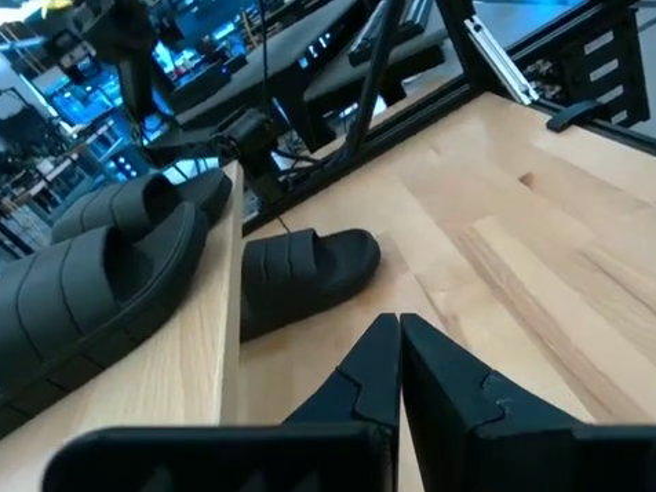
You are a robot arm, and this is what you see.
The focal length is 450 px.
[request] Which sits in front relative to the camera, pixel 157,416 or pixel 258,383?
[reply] Pixel 157,416.
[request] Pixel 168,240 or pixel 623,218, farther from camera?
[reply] Pixel 623,218.
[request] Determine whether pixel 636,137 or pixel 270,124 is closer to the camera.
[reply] Pixel 636,137.
